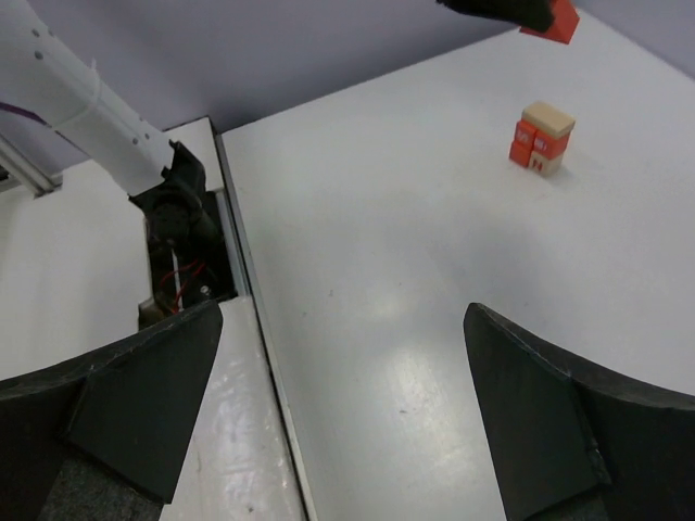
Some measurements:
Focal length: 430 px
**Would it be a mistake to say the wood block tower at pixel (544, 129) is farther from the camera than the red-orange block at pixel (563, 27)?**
no

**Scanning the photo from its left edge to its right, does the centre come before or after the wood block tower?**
before

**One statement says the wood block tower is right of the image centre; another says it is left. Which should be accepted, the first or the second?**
the first

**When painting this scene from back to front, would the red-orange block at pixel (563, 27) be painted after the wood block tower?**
yes

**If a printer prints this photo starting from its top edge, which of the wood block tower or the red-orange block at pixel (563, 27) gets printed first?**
the red-orange block

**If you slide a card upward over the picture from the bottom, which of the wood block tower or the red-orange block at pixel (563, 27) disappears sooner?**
the wood block tower

